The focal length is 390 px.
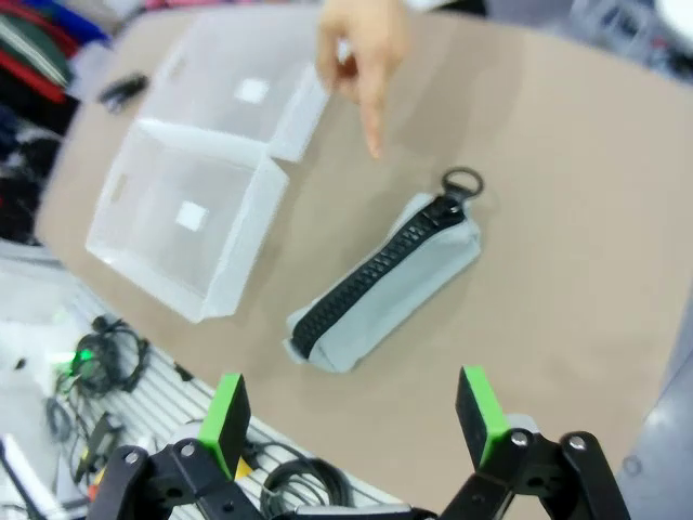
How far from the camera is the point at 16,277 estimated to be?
143.3 cm

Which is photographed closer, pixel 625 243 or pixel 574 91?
pixel 625 243

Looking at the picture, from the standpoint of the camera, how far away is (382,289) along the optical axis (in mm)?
414

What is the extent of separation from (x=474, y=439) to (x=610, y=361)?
32.8cm

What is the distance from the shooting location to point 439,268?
402mm

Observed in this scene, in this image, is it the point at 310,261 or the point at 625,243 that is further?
the point at 310,261

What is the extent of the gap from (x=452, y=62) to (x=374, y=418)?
1.448 feet

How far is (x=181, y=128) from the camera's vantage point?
48.7cm

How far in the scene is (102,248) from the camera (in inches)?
21.47

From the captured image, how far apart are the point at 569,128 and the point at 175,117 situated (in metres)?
0.587

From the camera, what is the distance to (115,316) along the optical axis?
2.554 ft

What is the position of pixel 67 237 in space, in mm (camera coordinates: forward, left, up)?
(680, 585, 64)

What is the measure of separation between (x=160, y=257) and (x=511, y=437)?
22.63 inches

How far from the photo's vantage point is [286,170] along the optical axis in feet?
1.642

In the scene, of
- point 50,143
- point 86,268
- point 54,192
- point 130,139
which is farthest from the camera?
point 50,143

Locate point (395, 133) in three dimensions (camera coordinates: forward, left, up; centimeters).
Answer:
(45.4, -5.9, 16.2)

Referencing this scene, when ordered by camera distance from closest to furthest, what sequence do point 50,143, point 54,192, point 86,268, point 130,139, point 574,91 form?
1. point 574,91
2. point 130,139
3. point 86,268
4. point 54,192
5. point 50,143

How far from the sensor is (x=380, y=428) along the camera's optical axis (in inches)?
16.09

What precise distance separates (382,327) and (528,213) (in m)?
0.201

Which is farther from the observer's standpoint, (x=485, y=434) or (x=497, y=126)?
(x=497, y=126)

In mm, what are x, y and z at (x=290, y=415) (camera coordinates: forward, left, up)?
(447, 67, -176)

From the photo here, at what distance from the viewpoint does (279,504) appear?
1.819 feet

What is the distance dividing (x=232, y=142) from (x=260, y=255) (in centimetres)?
14.7
